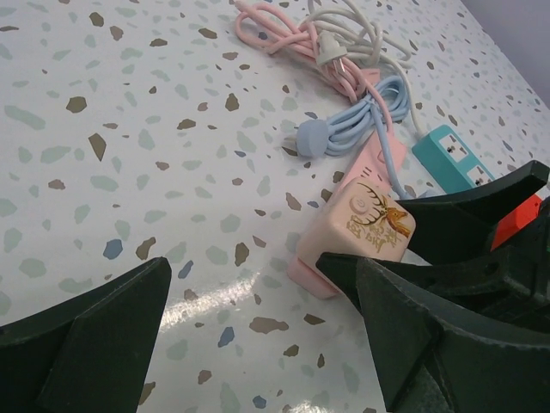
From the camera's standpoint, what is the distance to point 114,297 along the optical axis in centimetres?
9.8

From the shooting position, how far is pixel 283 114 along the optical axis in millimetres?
364

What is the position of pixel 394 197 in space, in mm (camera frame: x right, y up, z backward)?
(117, 12, -344)

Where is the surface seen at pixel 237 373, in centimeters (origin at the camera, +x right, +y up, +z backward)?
(-3.0, -11.5, -23.4)

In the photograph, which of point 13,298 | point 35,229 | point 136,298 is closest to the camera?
point 136,298

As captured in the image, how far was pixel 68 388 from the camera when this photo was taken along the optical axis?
76mm

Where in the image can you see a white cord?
(329, 47)

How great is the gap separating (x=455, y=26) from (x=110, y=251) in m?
0.716

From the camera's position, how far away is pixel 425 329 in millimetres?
80

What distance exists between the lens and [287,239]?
296mm

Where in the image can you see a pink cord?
[271, 28]

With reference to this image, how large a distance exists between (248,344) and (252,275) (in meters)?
0.052

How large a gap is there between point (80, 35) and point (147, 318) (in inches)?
12.45

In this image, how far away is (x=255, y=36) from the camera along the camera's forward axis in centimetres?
40.9

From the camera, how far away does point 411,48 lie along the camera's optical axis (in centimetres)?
53.5

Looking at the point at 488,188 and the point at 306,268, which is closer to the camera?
the point at 488,188

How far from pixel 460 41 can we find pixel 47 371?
74.9 cm

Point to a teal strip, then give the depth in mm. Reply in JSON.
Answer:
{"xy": [451, 156], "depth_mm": 390}

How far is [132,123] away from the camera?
294 millimetres

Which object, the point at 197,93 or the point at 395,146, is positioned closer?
the point at 197,93
